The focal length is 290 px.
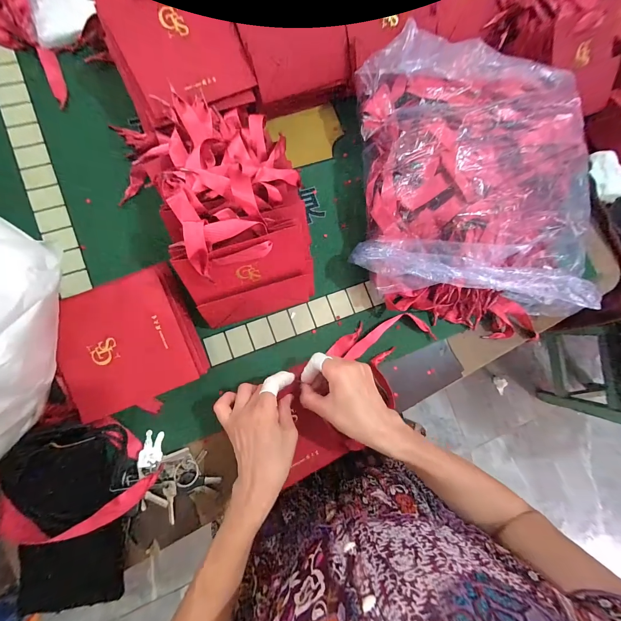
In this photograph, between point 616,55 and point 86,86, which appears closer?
point 86,86

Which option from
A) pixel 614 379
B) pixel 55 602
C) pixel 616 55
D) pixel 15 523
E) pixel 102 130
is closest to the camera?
pixel 15 523

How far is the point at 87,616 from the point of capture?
753 millimetres

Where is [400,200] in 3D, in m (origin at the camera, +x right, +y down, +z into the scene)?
(0.116, -0.140, 0.367)

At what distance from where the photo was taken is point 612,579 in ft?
0.864

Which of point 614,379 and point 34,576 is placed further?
point 614,379

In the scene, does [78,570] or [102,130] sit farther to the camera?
[102,130]

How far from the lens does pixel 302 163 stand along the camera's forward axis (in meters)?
0.449

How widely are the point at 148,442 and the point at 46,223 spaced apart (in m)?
0.317

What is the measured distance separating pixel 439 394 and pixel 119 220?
3.149 ft

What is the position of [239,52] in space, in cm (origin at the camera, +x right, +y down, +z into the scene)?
(-9.2, -33.5, 37.2)

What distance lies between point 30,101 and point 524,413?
1.386m

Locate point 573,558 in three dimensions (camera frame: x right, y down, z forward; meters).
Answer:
(0.263, 0.248, 0.286)

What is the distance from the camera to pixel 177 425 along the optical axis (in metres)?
0.383

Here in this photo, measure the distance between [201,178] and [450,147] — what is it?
0.287 meters

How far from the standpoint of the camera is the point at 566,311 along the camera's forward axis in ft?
1.409

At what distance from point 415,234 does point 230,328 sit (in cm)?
27.9

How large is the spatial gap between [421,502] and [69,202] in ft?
1.949

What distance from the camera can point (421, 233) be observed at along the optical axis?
36.8cm

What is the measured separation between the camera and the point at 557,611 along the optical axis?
21.4 centimetres

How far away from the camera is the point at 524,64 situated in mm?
344

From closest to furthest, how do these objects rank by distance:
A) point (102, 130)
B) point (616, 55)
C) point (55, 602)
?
point (55, 602) < point (102, 130) < point (616, 55)

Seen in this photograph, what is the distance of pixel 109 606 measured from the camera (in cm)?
77.7
